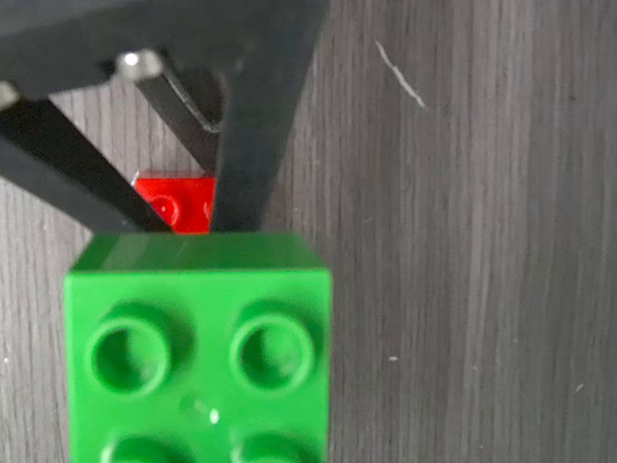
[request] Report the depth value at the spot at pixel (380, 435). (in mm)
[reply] 179 mm
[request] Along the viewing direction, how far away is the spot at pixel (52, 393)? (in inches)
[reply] 6.0 in
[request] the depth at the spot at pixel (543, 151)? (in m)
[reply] 0.172 m
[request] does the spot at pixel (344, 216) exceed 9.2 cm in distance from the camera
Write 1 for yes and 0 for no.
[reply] 1
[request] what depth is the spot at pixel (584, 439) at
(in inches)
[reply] 7.7 in
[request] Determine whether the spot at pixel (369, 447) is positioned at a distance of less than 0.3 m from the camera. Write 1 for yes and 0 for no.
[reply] 1
